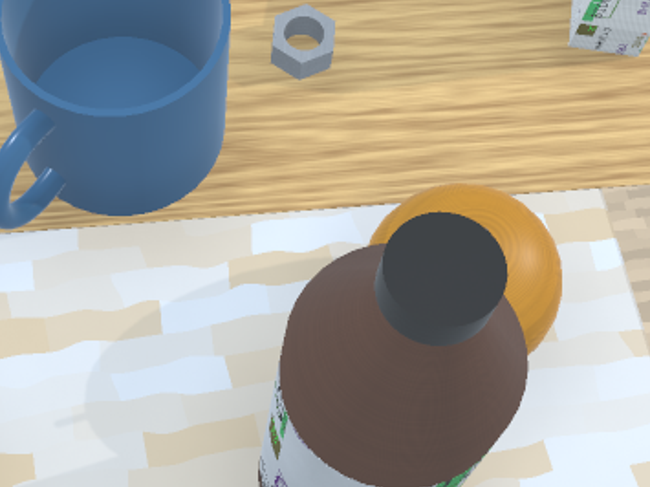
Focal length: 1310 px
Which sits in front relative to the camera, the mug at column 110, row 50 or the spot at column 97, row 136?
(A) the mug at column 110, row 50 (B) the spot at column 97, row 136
B
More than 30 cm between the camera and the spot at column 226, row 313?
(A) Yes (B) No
A
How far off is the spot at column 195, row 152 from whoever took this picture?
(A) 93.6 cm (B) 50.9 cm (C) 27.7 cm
B
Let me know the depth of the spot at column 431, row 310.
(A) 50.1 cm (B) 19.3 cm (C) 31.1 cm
C
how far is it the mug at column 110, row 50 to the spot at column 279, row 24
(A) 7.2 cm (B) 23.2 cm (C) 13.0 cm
A
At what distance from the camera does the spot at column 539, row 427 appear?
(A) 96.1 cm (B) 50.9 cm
B
